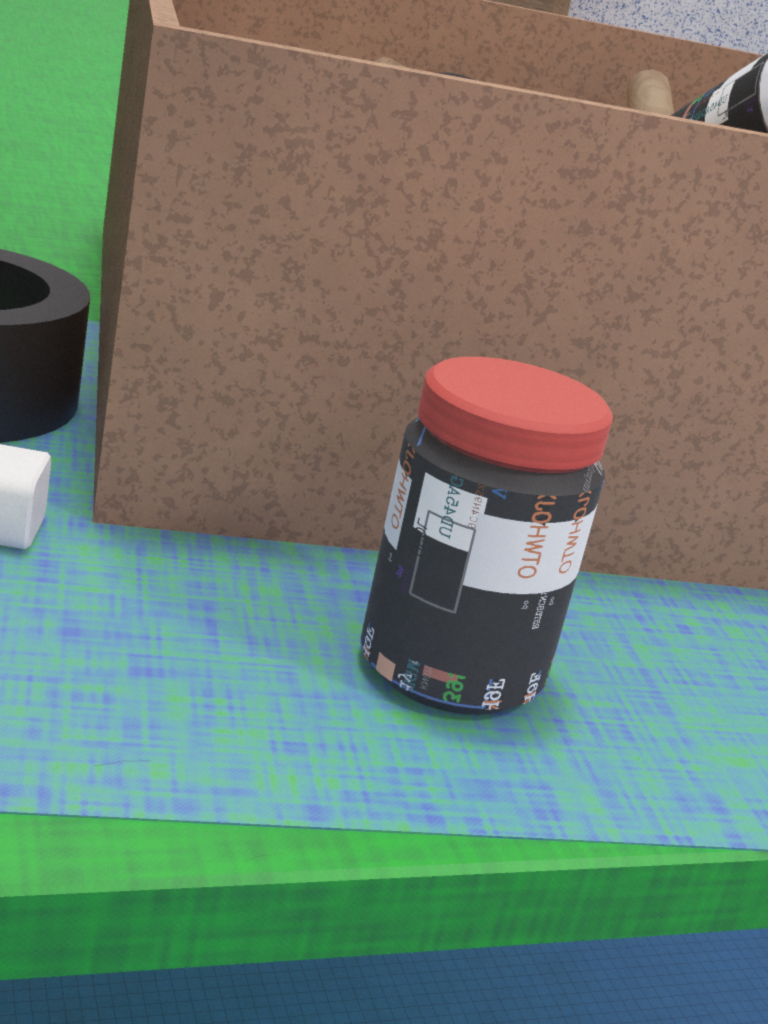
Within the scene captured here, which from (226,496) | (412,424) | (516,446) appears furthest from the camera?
(226,496)

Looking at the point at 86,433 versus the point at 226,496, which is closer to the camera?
the point at 226,496

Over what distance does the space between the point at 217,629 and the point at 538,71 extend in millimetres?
520

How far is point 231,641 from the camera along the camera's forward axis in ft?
1.456

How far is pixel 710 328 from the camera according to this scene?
0.507m

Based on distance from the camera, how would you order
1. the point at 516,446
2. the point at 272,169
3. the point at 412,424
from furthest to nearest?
the point at 272,169, the point at 412,424, the point at 516,446

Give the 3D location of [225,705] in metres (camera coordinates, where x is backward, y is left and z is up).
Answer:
(-0.410, 0.046, -0.056)

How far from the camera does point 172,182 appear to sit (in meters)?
0.452

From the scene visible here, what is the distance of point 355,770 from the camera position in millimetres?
393

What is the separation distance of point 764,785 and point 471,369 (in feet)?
0.504

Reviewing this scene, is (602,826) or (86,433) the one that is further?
(86,433)

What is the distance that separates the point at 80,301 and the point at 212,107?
0.480ft

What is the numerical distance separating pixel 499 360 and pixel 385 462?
86mm

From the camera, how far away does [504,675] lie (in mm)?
421

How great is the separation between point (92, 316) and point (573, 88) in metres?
0.339

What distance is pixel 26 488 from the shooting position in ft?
1.507

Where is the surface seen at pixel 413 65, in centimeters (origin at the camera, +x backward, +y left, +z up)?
(-83.4, -1.7, 26.3)

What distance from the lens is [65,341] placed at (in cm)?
55.2

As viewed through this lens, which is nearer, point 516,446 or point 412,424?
point 516,446

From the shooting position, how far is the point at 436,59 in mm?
834

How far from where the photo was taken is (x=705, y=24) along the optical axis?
3698mm

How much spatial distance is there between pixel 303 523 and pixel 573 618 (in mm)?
103

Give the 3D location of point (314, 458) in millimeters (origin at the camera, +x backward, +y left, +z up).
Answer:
(-503, 25, 19)
